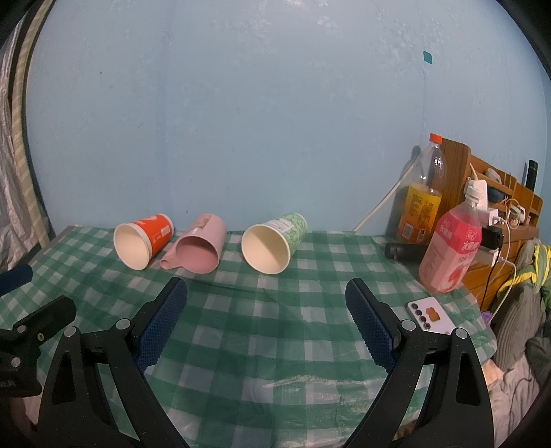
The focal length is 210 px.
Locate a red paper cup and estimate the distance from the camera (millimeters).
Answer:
(143, 240), 303 millimeters

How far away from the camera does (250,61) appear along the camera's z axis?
0.308m

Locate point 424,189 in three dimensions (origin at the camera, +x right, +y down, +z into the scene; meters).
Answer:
(0.345, -0.076, 0.371)

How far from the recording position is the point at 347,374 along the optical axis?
0.623 feet

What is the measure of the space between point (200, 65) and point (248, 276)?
39.8 cm

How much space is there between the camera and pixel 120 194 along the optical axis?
0.412 m

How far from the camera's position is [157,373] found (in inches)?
6.87

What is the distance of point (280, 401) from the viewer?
16.3 cm

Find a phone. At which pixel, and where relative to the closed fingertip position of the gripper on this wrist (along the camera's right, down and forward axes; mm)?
[430,315], offset (264, 113, 115)

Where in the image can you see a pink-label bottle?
(451, 248)

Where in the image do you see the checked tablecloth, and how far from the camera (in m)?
[276,327], 0.256 m

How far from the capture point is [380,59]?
0.295 metres

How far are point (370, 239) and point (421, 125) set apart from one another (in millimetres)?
304

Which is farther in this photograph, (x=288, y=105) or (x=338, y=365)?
(x=288, y=105)

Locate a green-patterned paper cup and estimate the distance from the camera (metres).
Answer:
[272, 243], 0.369 metres

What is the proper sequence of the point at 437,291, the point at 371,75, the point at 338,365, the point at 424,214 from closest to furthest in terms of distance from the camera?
the point at 338,365
the point at 437,291
the point at 371,75
the point at 424,214

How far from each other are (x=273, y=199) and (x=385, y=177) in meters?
0.260

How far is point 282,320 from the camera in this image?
0.880 ft

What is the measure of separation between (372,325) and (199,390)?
200mm

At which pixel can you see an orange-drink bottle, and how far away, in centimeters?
[422,196], 36.0 centimeters

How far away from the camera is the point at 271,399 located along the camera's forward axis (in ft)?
0.542

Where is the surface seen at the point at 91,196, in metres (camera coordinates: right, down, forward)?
(-0.455, -0.071, 0.407)

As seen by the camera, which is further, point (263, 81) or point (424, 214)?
point (424, 214)
